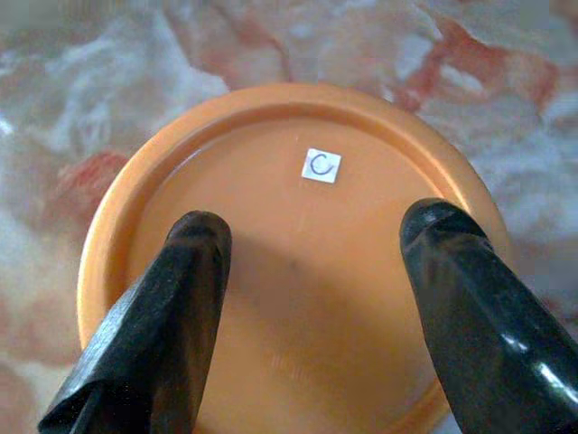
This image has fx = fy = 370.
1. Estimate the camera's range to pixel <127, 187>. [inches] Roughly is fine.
5
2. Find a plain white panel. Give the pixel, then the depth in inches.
Plain white panel not found.
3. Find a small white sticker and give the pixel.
<322, 165>
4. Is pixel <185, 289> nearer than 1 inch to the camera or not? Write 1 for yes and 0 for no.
0
